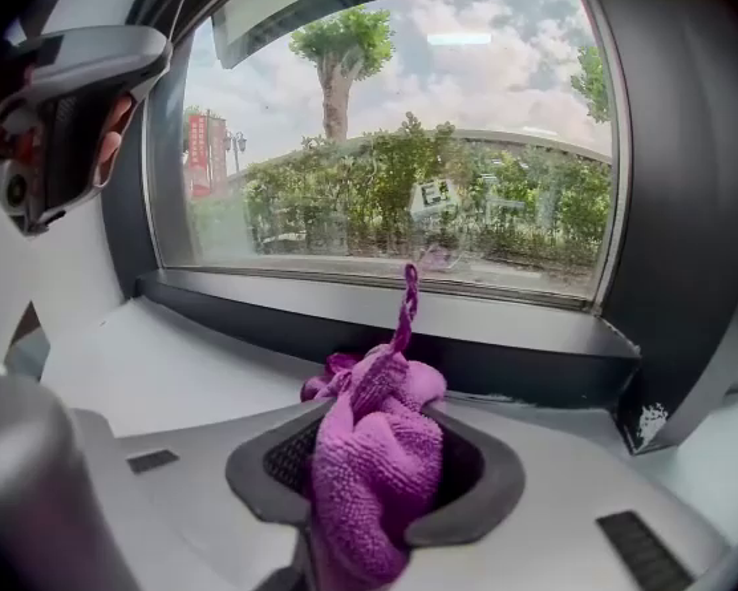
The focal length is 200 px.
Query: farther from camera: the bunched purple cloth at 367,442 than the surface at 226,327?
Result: no
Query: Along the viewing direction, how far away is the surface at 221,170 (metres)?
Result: 0.242 metres
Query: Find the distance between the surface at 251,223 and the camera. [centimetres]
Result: 25.7 centimetres
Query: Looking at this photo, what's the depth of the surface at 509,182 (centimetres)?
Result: 13.4 centimetres
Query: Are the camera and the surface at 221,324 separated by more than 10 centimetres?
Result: yes
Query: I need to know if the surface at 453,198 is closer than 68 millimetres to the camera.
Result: no
